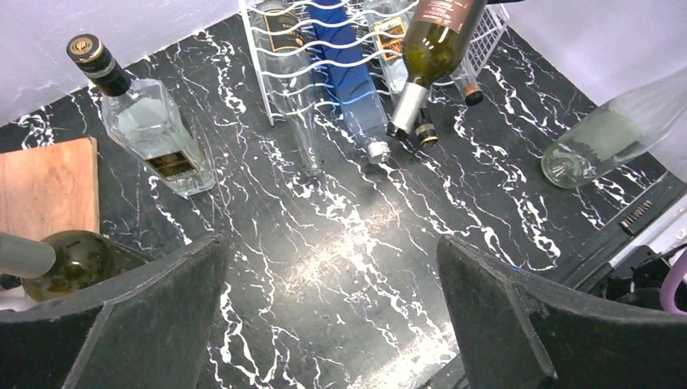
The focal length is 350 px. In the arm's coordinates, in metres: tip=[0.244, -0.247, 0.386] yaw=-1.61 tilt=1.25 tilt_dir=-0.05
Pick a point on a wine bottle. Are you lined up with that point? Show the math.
Wine bottle: pixel (445, 20)
Spot straight below the gripper: (323, 306)
Gap right in the picture ≈ 0.124 m
Gap up in the picture ≈ 0.277 m
Picture right, in the arm's axes = (cos(yaw), sin(yaw)) = (cos(-1.61), sin(-1.61)) = (-0.039, -0.999)
Picture up, in the arm's axes = (-sin(yaw), cos(yaw)) = (0.999, -0.039)
Move = gap right × picture right + gap up × picture up = 0.124 × (-0.039, -0.999) + 0.277 × (0.999, -0.039) = (0.272, -0.135) m
Goal = tip + move = (0.244, -0.247) + (0.272, -0.135) = (0.516, -0.382) m
Length of the move = √(0.272² + (-0.135)²) = 0.304 m
Lined up (within 0.02 m)? 0.304 ≥ 0.02, so no
